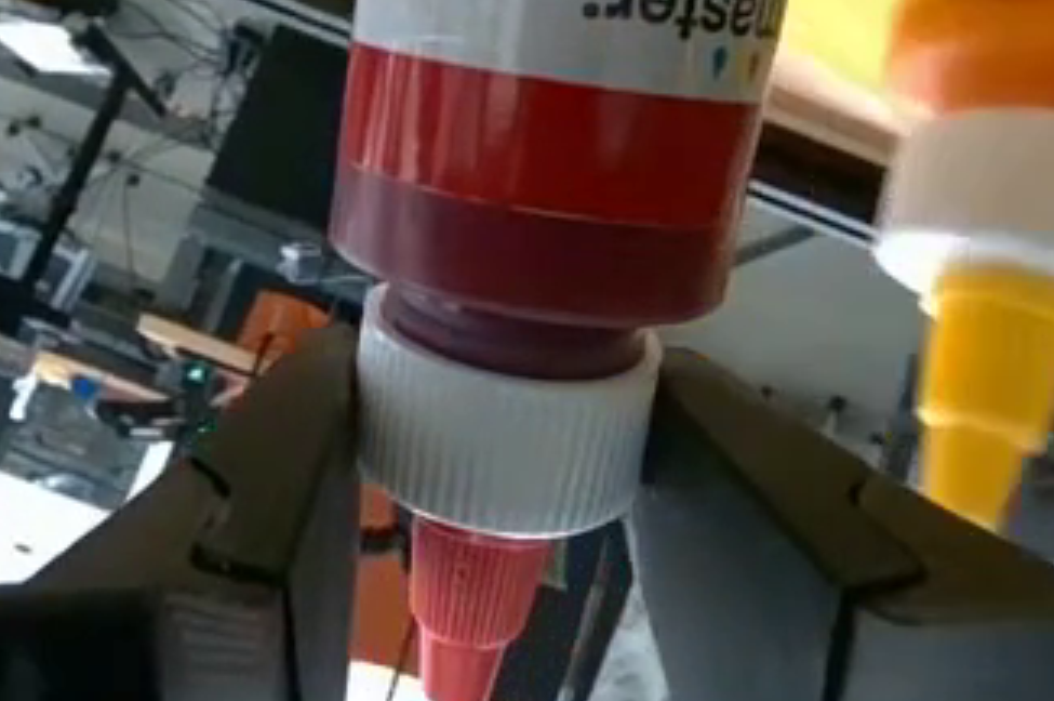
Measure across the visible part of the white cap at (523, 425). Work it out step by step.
True size ≈ 2.5 cm
Edge pixels: (363, 398), (644, 446)
Size in the image = √((644 − 363)² + (446 − 398)²) = 285 px
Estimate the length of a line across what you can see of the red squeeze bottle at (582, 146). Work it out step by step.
True size ≈ 3.1 cm
Edge pixels: (345, 113), (746, 170)
Size in the image = √((746 − 345)² + (170 − 113)²) = 405 px
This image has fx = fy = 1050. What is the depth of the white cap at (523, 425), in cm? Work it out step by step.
Distance from the camera = focal length × true size ÷ size in the image = 1050 × 2.5 ÷ 285 = 9.2 cm
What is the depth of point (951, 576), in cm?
6.1
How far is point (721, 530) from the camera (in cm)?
8.0
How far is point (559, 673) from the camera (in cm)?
406.3
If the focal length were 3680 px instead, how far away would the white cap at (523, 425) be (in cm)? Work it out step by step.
Distance from the camera = focal length × true size ÷ size in the image = 3680 × 2.5 ÷ 285 = 32.3 cm
